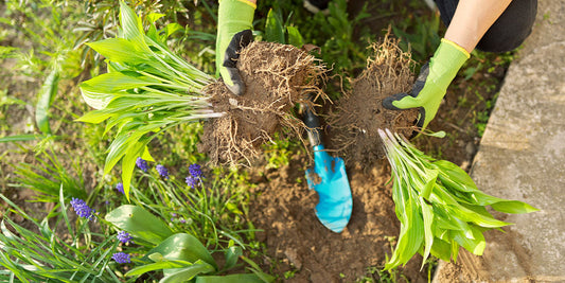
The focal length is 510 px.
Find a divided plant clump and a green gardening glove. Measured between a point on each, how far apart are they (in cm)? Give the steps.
Divided plant clump: at (438, 206), depth ≈ 82.6 cm
Green gardening glove: at (430, 83), depth ≈ 85.7 cm
Difference across the image ≈ 20.3 cm
Depth difference = 85.7 − 82.6 = 3.1 cm
Distance = √(difference across the image² + depth difference²) = √(20.3² + 3.1²) = 20.5 cm
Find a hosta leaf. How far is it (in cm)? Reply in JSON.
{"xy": [117, 82], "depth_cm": 84.9}
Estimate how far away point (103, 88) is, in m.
0.844
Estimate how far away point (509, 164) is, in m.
1.005
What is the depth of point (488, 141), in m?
1.032
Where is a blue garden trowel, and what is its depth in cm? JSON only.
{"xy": [328, 179], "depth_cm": 103.7}
